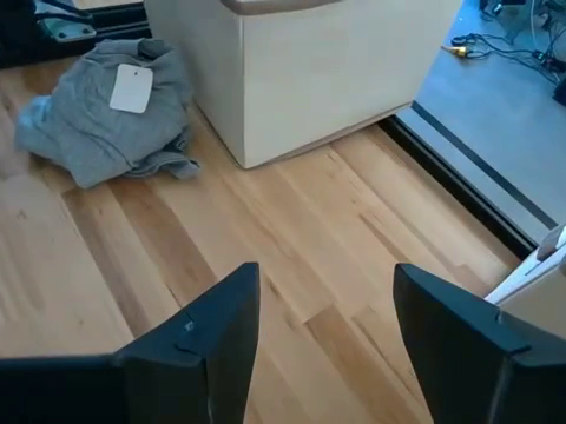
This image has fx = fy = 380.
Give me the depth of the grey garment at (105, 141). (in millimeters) 372 mm
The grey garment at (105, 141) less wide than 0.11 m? no
